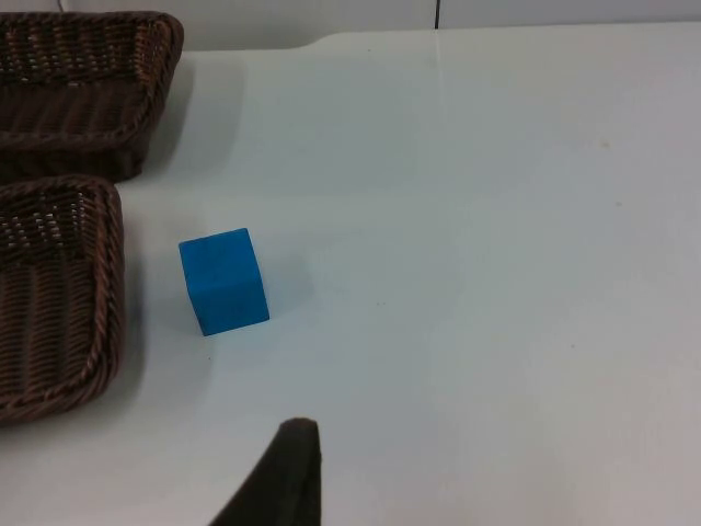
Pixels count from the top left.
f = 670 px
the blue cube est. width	5 centimetres
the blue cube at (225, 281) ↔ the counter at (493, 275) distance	20 centimetres
